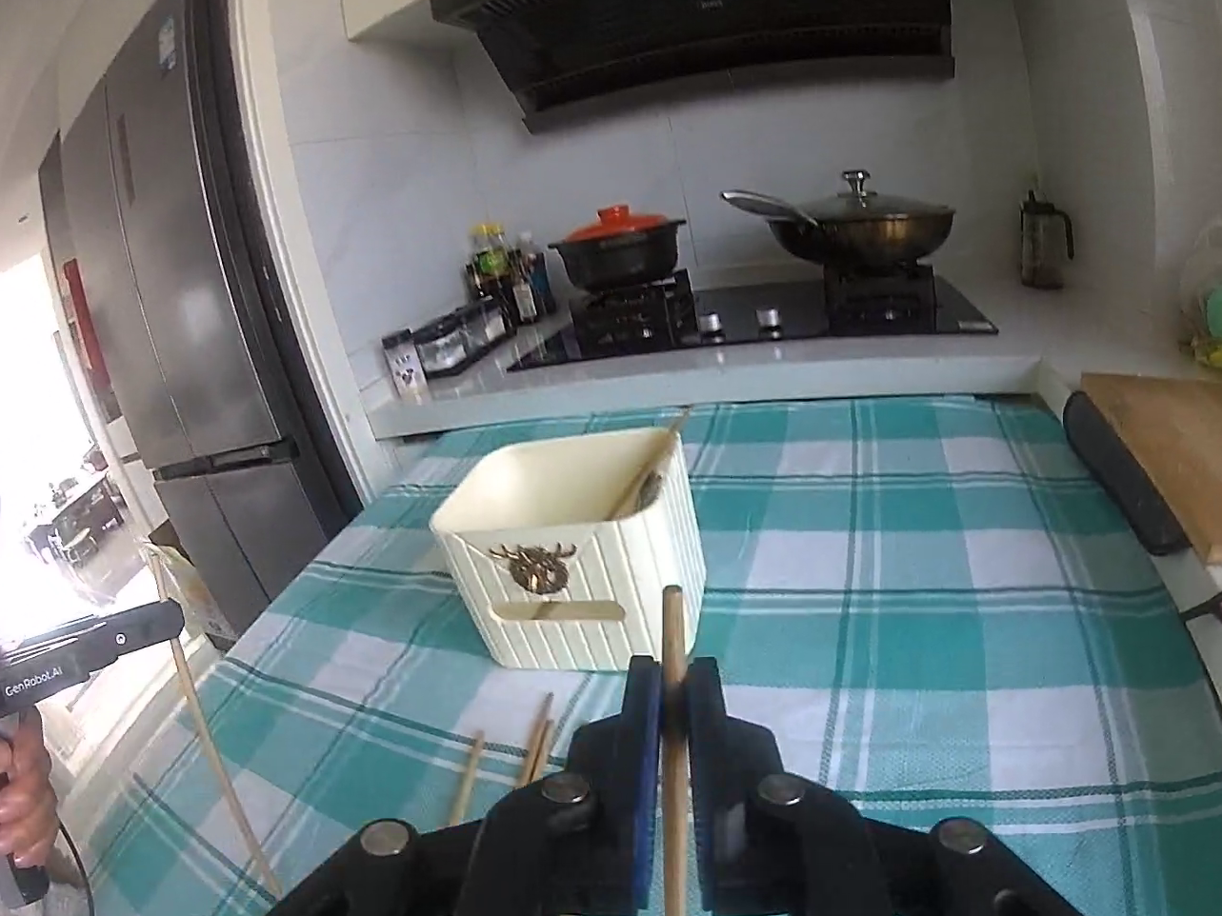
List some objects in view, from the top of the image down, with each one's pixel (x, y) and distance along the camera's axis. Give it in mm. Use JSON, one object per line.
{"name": "black pot", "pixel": [863, 227], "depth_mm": 740}
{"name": "glass pitcher", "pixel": [1047, 230], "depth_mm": 844}
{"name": "black pot", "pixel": [625, 249], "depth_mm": 909}
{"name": "black gas stove", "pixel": [910, 299], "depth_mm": 818}
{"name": "cream plastic basket", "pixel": [563, 553], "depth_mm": 347}

